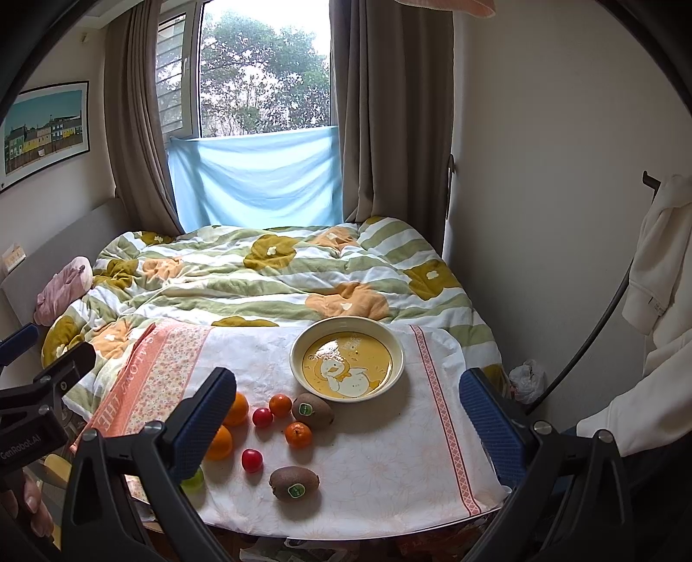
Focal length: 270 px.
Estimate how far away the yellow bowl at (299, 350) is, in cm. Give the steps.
Real size ≈ 20.0 cm
Edges: (289, 359), (405, 359)
Apparent size = 405 - 289 = 116 px
Depth = focal length · real size / apparent size = 270 · 20.0 / 116 = 46.6 cm
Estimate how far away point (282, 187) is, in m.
1.53
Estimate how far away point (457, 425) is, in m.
0.36
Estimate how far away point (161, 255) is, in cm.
115.0
